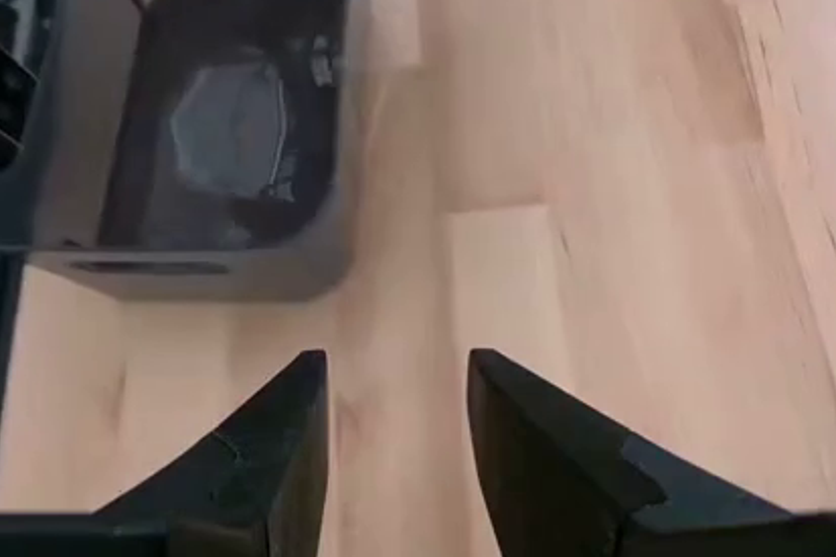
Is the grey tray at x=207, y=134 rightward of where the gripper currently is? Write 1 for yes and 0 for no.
0
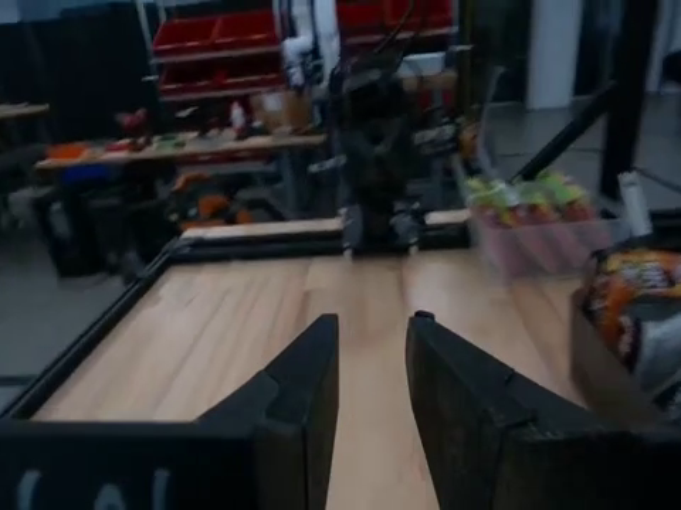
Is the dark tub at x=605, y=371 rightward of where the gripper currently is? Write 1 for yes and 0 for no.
1
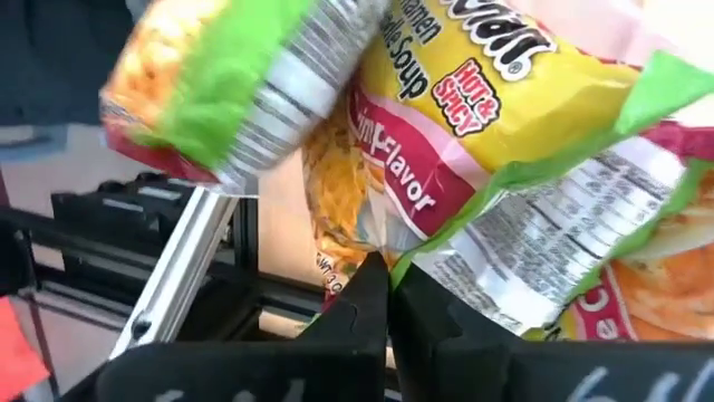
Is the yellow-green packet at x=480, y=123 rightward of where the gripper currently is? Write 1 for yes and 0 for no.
1
